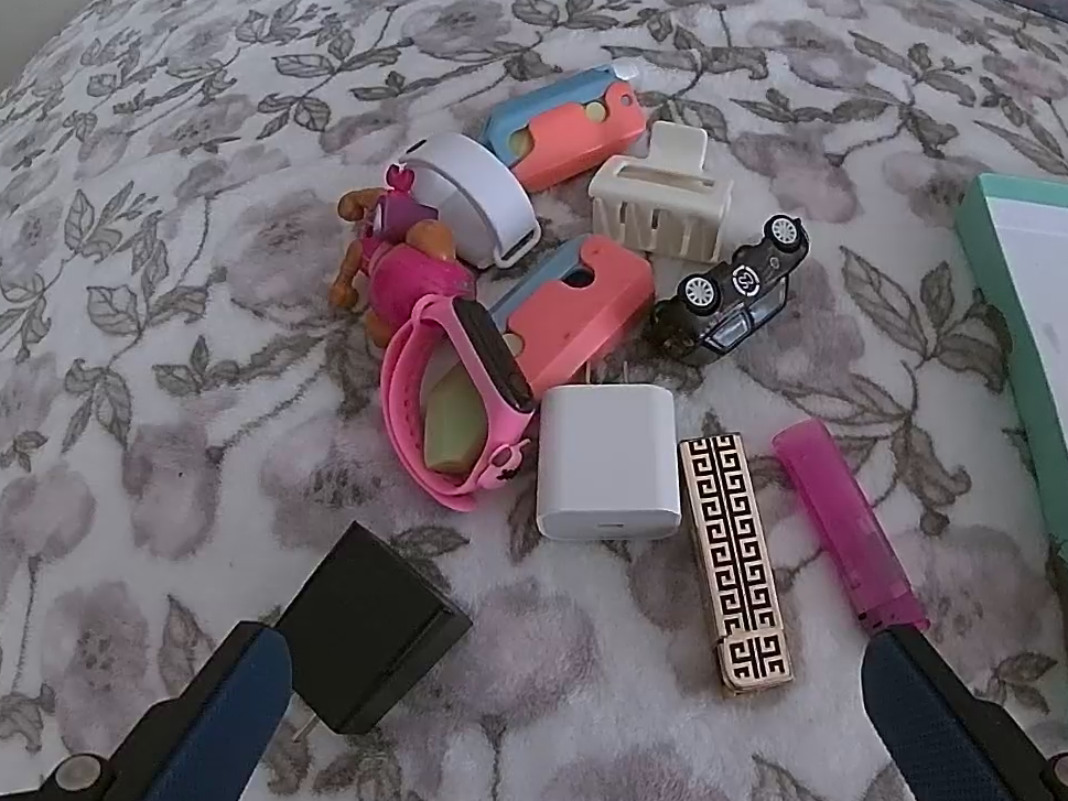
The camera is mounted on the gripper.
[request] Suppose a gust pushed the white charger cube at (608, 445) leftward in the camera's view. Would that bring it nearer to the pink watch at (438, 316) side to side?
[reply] Yes
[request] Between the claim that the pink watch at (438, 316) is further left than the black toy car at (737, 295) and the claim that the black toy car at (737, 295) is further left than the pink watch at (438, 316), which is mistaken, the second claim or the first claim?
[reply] The second claim
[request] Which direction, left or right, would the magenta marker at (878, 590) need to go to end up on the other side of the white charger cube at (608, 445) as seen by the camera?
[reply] Left
